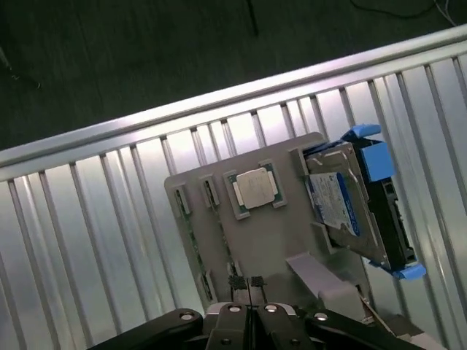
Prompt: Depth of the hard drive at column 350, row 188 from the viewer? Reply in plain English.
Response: About 23.5 centimeters from the camera.

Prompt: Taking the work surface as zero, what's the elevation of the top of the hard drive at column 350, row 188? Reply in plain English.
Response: Its top is 16.2 centimeters up.

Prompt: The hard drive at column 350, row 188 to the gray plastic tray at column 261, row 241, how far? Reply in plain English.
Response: roughly 15.3 centimeters

